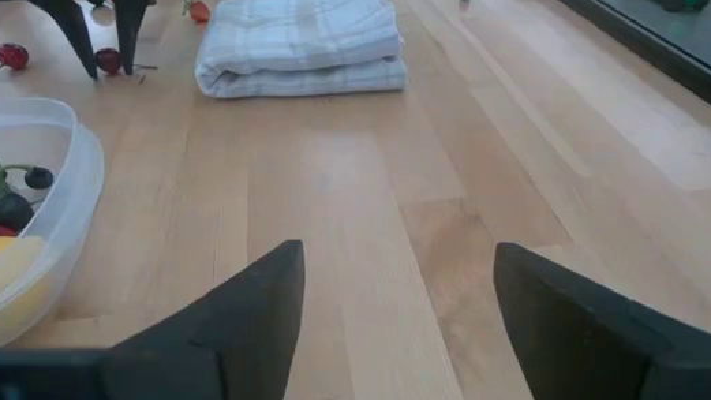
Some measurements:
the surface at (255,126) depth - 0.340 meters.
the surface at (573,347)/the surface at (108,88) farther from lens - The surface at (108,88).
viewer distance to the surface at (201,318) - 0.071 meters.
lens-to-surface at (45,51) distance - 0.439 meters.
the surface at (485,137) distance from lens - 0.331 meters.
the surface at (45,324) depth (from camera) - 0.215 meters.
